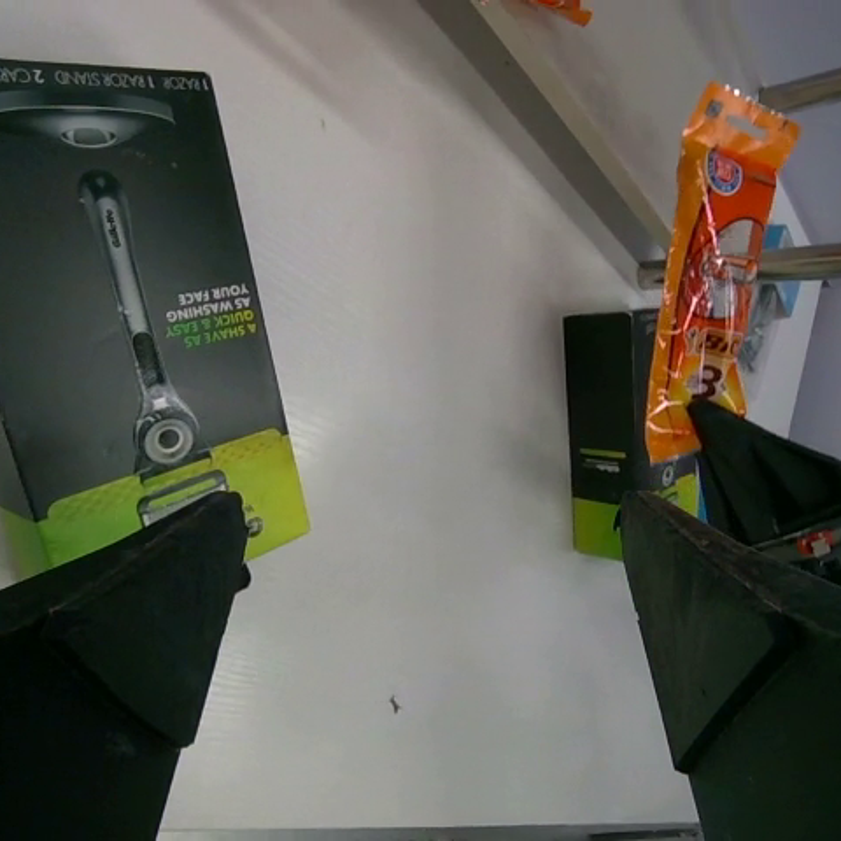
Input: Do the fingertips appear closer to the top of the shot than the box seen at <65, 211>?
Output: No.
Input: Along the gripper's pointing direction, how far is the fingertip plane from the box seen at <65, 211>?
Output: 10.5 cm.
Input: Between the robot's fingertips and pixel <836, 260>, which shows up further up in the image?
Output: Pixel <836, 260>.
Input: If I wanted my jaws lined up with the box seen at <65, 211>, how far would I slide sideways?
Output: Left 11.6 cm.
